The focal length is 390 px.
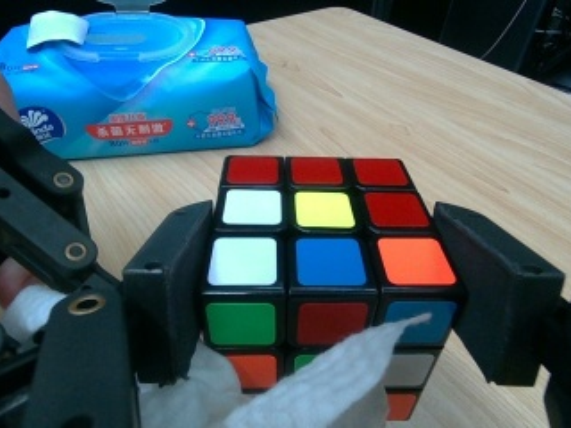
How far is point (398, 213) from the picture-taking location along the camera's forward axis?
9.6 cm

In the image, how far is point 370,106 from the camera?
1.208 ft

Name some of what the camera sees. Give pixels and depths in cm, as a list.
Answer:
- puzzle cube (320,259): 8.4 cm

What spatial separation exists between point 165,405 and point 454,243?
69 millimetres

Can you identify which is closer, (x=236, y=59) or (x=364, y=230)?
(x=364, y=230)

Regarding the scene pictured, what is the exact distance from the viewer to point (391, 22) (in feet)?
4.820

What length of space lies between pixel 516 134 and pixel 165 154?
0.297 metres

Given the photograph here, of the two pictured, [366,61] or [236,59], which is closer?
[236,59]

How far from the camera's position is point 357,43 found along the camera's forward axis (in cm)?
48.5

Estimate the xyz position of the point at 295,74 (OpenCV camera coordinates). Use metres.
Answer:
(0.011, -0.151, 0.418)

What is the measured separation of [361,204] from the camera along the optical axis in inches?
3.86

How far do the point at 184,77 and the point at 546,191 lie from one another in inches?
10.65

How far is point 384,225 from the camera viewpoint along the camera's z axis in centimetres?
9.3

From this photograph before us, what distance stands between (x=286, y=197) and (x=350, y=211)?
0.017 m

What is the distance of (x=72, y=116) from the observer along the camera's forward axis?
26.7 centimetres

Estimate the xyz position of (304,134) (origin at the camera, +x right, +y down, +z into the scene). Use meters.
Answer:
(0.016, -0.068, 0.331)

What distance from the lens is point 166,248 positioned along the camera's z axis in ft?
0.235

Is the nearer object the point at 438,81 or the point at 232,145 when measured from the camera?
the point at 232,145
